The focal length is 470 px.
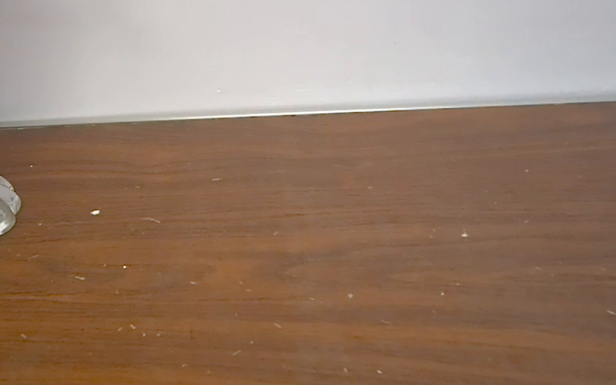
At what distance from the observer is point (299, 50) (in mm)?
473

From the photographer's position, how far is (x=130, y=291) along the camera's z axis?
0.256 m

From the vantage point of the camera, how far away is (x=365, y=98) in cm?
50.9

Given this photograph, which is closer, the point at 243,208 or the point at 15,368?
the point at 15,368

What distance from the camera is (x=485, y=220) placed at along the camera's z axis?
0.351 m

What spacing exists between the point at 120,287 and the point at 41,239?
0.075m

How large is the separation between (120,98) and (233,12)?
134mm

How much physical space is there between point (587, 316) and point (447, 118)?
0.222m

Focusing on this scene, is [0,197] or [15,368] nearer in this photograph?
[15,368]

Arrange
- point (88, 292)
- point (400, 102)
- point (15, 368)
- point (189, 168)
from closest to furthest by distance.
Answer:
point (15, 368) < point (88, 292) < point (189, 168) < point (400, 102)

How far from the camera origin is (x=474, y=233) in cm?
33.8

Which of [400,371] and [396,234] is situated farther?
[396,234]

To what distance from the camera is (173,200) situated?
332 millimetres

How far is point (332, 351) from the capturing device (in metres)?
0.244

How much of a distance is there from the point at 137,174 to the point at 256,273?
13.6 centimetres

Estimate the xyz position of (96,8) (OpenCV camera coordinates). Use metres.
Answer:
(-0.194, -0.160, 0.413)

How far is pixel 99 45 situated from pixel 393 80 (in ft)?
0.933

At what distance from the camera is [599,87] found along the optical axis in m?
0.549

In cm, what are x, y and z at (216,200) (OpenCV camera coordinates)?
(-6.6, 0.6, 33.8)

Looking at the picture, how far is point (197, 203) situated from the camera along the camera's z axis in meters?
0.333

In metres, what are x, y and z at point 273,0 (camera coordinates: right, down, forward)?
(-0.035, -0.159, 0.446)

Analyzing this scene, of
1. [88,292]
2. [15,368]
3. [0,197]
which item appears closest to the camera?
[15,368]

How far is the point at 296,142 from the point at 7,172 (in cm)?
24.0
